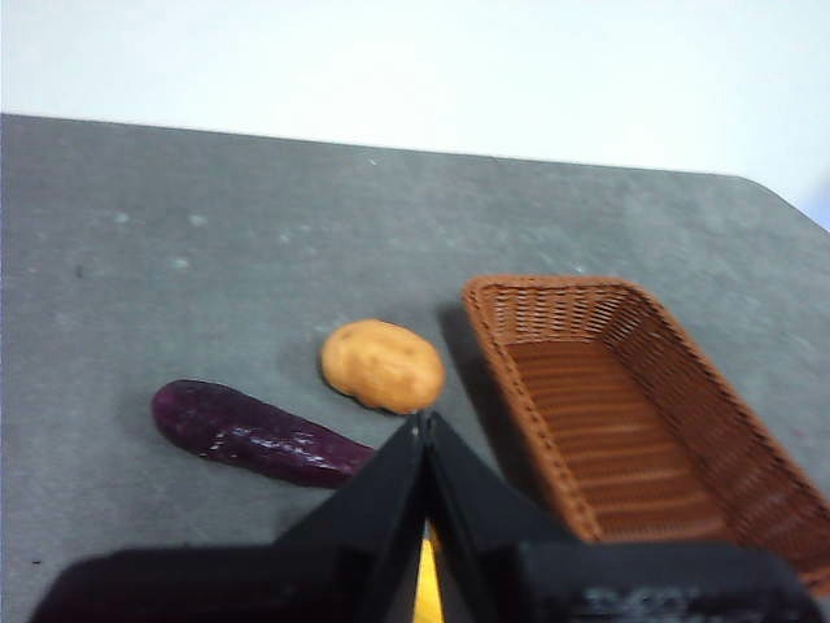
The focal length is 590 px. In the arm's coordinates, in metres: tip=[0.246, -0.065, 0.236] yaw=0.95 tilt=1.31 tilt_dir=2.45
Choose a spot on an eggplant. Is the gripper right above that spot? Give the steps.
Eggplant: at (252, 434)
Going straight down, the gripper lands: below the picture
Offset right in the picture ≈ -0.062 m
Offset up in the picture ≈ 0.157 m
Picture right, in the arm's axes = (cos(yaw), sin(yaw)) = (cos(0.95), sin(0.95)) = (0.582, 0.813)
Picture up, in the arm's axes = (-sin(yaw), cos(yaw)) = (-0.813, 0.582)
Move = offset right × picture right + offset up × picture up = -0.062 × (0.582, 0.813) + 0.157 × (-0.813, 0.582) = (-0.164, 0.041) m
Goal = tip + move = (0.246, -0.065) + (-0.164, 0.041) = (0.082, -0.024) m
Distance to move = √((-0.164)² + 0.041²) = 0.169 m
Lined up (within 0.02 m)? 0.169 ≥ 0.02, so no
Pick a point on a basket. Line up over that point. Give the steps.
Basket: at (621, 404)
Going straight down, the gripper lands: below the picture
Offset right in the picture ≈ 0.225 m
Offset up in the picture ≈ 0.270 m
Picture right, in the arm's axes = (cos(yaw), sin(yaw)) = (cos(0.95), sin(0.95)) = (0.582, 0.813)
Picture up, in the arm's axes = (-sin(yaw), cos(yaw)) = (-0.813, 0.582)
Move = offset right × picture right + offset up × picture up = 0.225 × (0.582, 0.813) + 0.270 × (-0.813, 0.582) = (-0.089, 0.340) m
Goal = tip + move = (0.246, -0.065) + (-0.089, 0.340) = (0.157, 0.275) m
Distance to move = √((-0.089)² + 0.340²) = 0.351 m
Lined up already (within 0.02 m)? 0.351 ≥ 0.02, so no
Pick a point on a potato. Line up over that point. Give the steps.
Potato: at (381, 365)
Going straight down, the gripper lands: below the picture
Offset right in the picture ≈ 0.011 m
Offset up in the picture ≈ 0.218 m
Picture right, in the arm's axes = (cos(yaw), sin(yaw)) = (cos(0.95), sin(0.95)) = (0.582, 0.813)
Picture up, in the arm's axes = (-sin(yaw), cos(yaw)) = (-0.813, 0.582)
Move = offset right × picture right + offset up × picture up = 0.011 × (0.582, 0.813) + 0.218 × (-0.813, 0.582) = (-0.171, 0.136) m
Goal = tip + move = (0.246, -0.065) + (-0.171, 0.136) = (0.075, 0.071) m
Distance to move = √((-0.171)² + 0.136²) = 0.218 m
Lined up already (within 0.02 m)? 0.218 ≥ 0.02, so no
